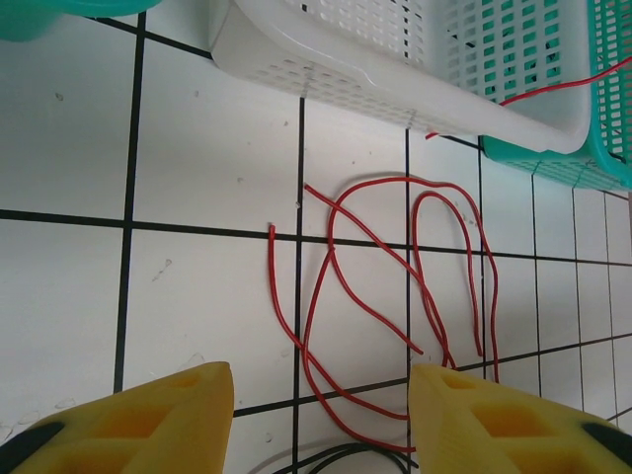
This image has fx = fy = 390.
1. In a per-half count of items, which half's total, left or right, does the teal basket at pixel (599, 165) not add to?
left
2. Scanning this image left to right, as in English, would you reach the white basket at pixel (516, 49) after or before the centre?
after
